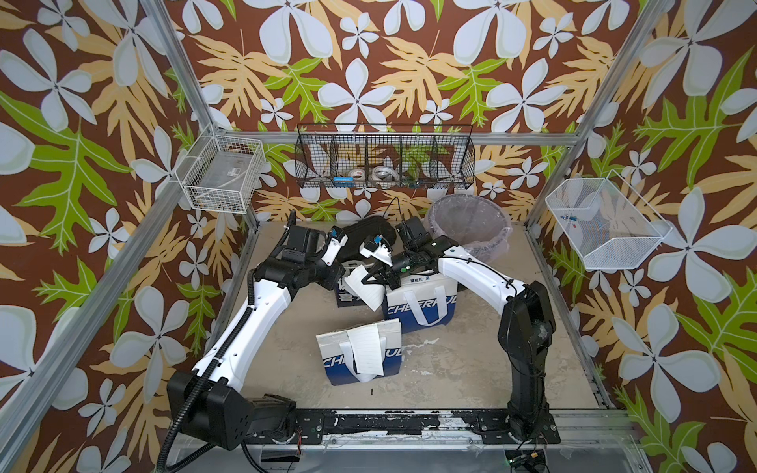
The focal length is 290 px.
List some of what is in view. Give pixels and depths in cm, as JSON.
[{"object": "blue item in black basket", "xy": [339, 181], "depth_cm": 91.5}, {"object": "black base rail", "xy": [423, 425], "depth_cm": 76.5}, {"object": "tape roll in basket", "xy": [385, 175], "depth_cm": 99.4}, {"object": "black wire basket", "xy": [354, 156], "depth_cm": 99.5}, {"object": "front white receipt", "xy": [365, 341], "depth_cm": 67.8}]
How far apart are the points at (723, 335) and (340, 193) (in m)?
1.095
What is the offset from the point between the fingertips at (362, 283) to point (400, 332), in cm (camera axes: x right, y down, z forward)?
9.7, 10.4, -12.1
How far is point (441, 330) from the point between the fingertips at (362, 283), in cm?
31.9
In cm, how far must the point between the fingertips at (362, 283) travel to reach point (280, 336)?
34.1
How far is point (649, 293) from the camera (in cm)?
70.6
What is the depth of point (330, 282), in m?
0.701
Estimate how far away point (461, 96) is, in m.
0.867
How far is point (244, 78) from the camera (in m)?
0.825
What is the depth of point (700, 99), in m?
0.603
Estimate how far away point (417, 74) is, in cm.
81.8
